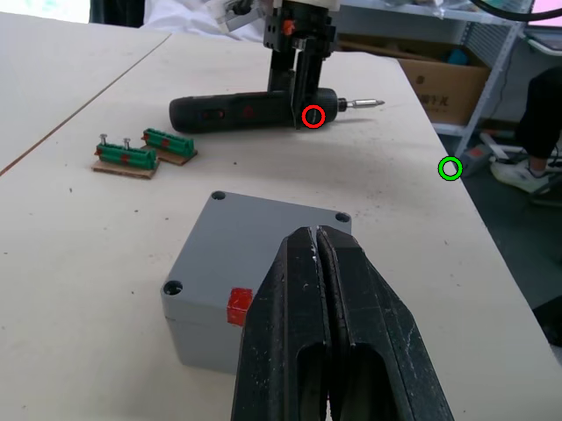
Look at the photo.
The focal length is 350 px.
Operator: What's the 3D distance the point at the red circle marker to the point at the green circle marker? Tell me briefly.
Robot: Best guess: 14.7 centimeters.
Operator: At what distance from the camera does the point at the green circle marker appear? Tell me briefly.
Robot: 34.4 centimeters or so.
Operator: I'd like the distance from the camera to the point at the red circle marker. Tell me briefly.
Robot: About 36.2 centimeters from the camera.
